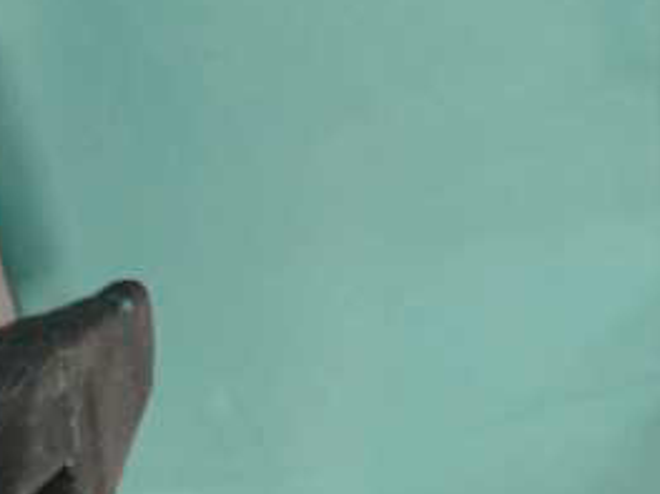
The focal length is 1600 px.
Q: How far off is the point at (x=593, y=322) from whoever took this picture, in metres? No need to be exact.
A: 0.45 m
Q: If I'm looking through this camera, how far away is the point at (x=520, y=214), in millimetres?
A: 437 mm
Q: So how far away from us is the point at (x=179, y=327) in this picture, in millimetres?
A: 444 mm
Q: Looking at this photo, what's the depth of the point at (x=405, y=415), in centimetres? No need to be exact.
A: 46 cm
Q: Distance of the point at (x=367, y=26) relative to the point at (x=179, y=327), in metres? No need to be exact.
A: 0.10 m
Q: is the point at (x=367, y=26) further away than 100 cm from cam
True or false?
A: false
